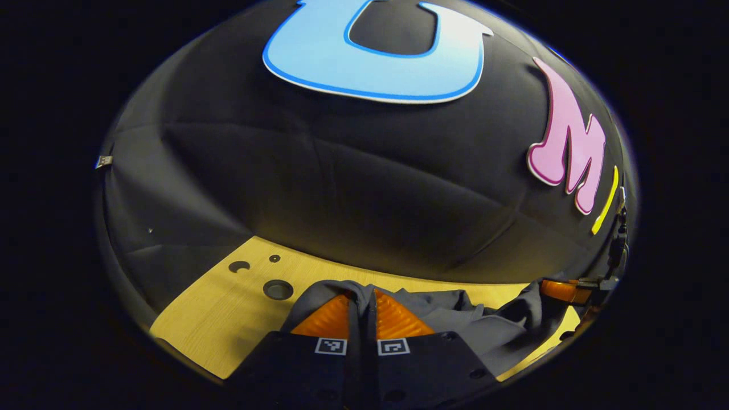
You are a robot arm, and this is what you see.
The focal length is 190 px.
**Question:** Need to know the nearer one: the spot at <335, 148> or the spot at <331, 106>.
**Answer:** spot at <331, 106>

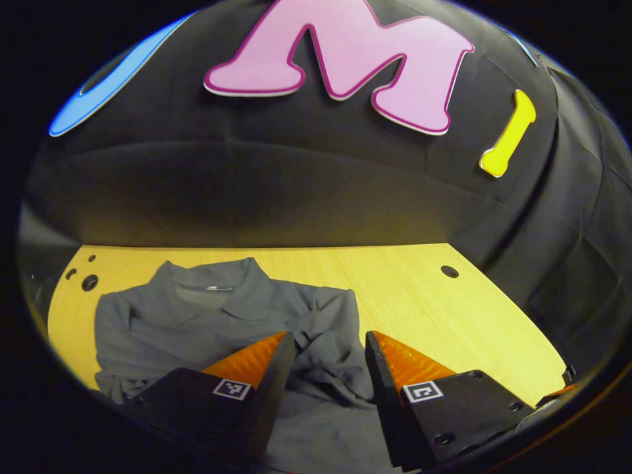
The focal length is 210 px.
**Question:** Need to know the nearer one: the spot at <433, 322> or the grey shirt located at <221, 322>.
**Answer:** grey shirt located at <221, 322>

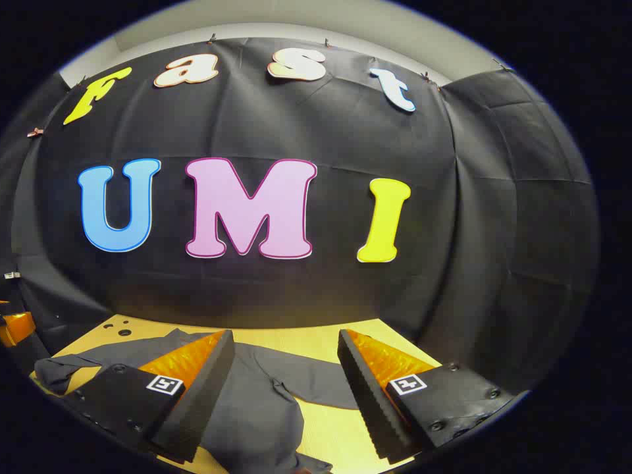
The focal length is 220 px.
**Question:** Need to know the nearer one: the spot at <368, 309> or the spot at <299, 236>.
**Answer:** spot at <299, 236>

